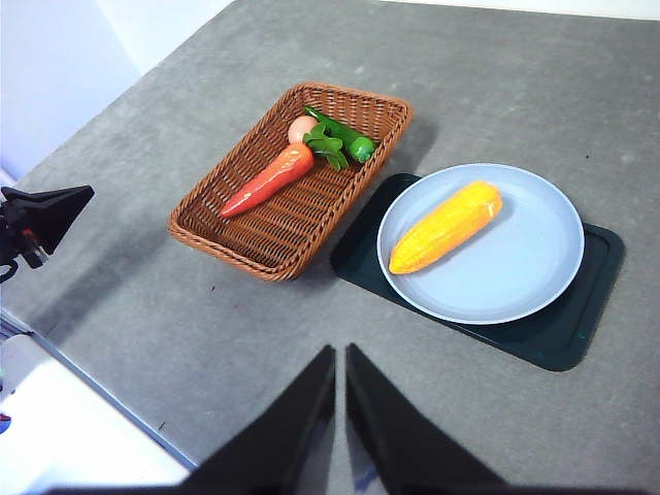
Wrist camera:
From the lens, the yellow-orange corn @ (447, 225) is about 461 millimetres away.
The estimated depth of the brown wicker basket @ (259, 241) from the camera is 556 millimetres.
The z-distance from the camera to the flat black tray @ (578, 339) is 405 millimetres.
